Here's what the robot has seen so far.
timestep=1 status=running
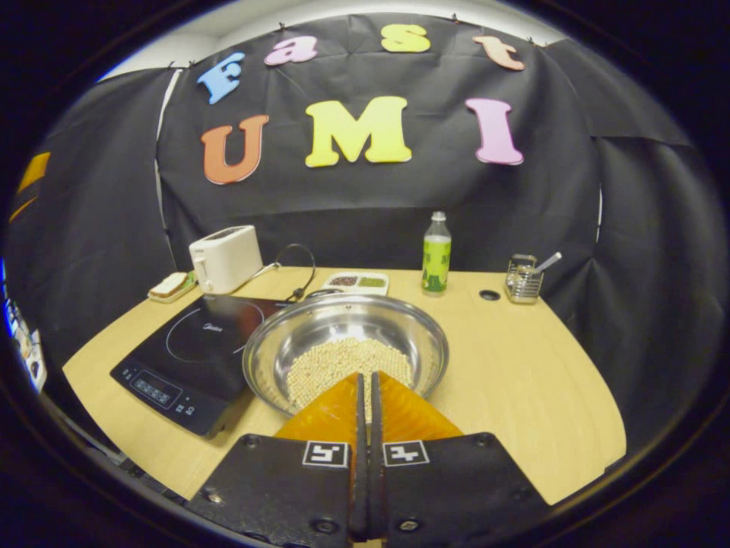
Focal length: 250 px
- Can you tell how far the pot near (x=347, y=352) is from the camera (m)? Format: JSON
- {"estimate_m": 0.394}
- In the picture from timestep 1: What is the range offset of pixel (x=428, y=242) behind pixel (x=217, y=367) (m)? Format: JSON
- {"estimate_m": 0.246}
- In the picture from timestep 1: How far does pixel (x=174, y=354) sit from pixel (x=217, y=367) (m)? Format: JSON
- {"estimate_m": 0.103}
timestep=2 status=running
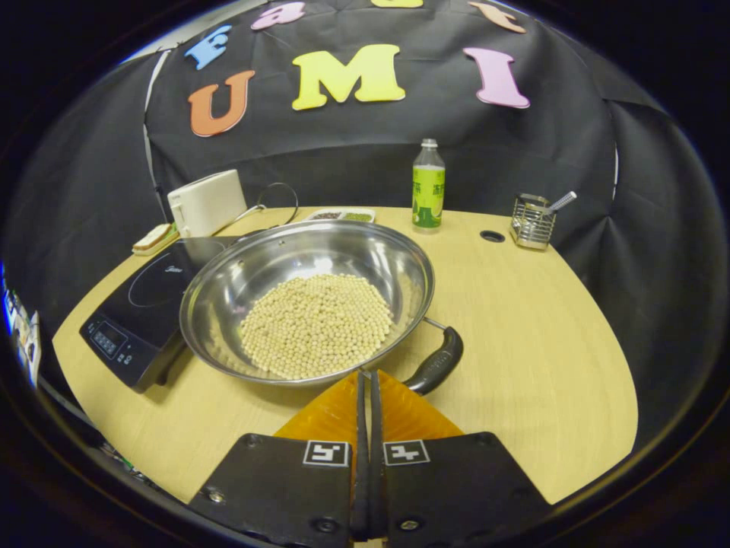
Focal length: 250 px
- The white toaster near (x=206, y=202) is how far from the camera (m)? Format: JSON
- {"estimate_m": 0.510}
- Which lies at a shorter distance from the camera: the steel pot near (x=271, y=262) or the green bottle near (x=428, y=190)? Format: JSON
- {"estimate": "steel pot"}
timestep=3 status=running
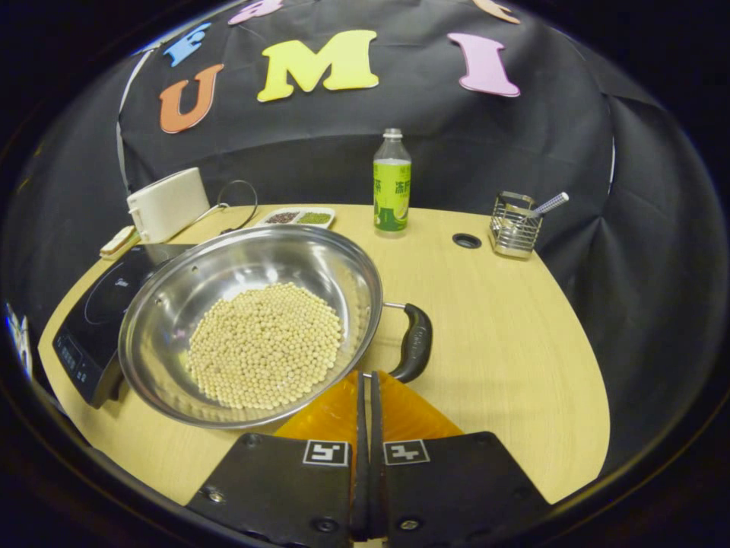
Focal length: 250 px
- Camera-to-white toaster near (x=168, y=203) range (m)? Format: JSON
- {"estimate_m": 0.440}
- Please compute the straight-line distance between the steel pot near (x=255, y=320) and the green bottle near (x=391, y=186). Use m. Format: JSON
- {"estimate_m": 0.300}
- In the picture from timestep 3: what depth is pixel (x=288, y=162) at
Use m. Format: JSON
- {"estimate_m": 0.640}
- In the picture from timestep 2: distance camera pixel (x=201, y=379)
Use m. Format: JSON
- {"estimate_m": 0.205}
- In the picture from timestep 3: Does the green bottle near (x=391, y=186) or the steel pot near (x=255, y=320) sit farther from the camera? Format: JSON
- {"estimate": "green bottle"}
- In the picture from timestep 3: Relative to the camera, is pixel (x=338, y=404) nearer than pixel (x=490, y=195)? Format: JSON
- {"estimate": true}
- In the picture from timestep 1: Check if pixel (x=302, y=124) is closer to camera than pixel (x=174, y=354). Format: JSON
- {"estimate": false}
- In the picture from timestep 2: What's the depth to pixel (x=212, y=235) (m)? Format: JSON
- {"estimate_m": 0.570}
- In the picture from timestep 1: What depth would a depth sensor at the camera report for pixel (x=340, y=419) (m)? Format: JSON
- {"estimate_m": 0.091}
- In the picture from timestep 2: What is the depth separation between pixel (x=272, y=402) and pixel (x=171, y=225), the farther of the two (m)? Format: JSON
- {"estimate_m": 0.405}
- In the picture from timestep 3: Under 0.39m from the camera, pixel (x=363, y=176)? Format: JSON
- {"estimate": false}
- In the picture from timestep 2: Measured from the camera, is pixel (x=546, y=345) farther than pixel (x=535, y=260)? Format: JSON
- {"estimate": false}
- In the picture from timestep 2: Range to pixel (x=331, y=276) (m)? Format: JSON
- {"estimate_m": 0.342}
